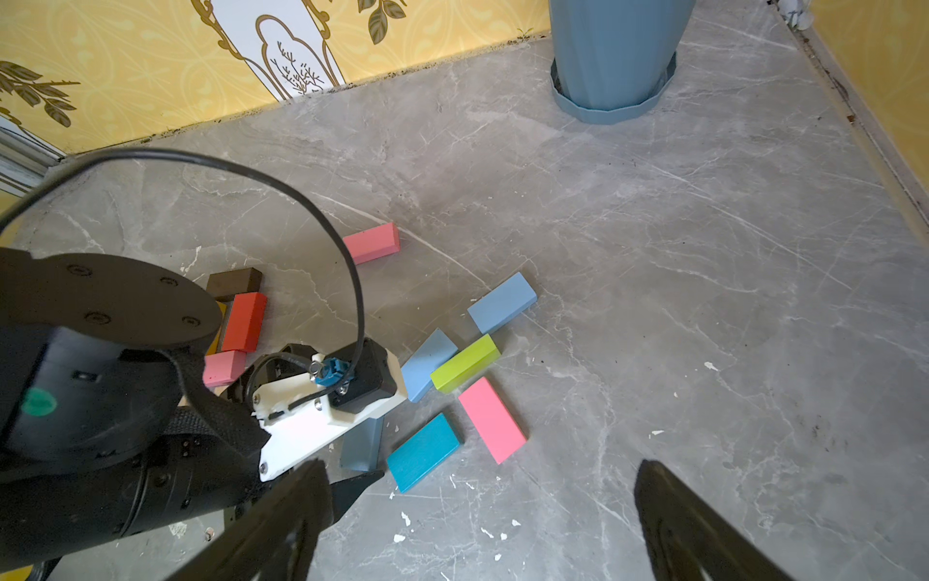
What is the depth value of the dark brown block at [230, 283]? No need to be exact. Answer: 37 cm
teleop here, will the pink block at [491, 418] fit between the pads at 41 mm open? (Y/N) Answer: Y
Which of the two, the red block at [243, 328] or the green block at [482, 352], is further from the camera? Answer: the red block
